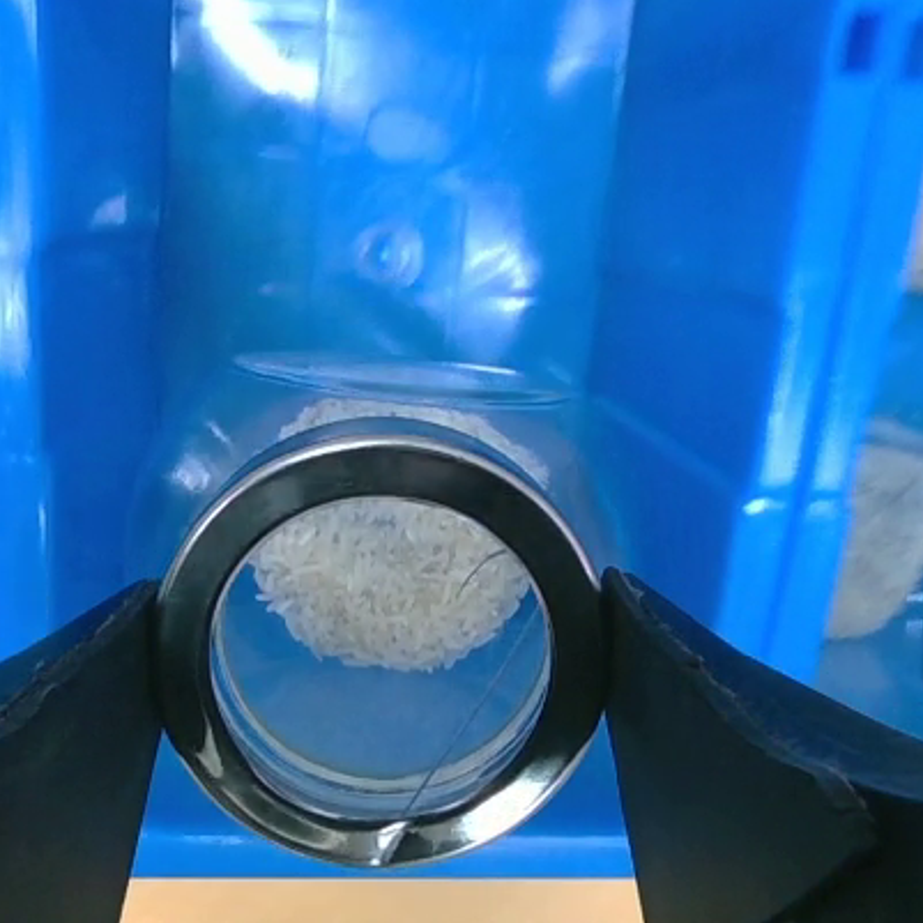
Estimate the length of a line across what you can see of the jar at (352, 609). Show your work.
Physical size ≈ 6.3 cm
Opposite edges: (161, 599), (598, 624)
Apparent size = √((598 − 161)² + (624 − 599)²) = 438 px
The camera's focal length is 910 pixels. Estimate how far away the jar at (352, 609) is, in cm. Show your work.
Depth = focal length × physical size ÷ apparent size = 910 × 6.3 ÷ 438 = 13.1 cm
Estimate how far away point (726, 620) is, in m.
0.184
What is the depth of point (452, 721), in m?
0.143
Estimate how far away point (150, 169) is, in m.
0.229
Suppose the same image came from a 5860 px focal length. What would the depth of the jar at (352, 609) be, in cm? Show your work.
Depth = focal length × physical size ÷ apparent size = 5860 × 6.3 ÷ 438 = 84.3 cm
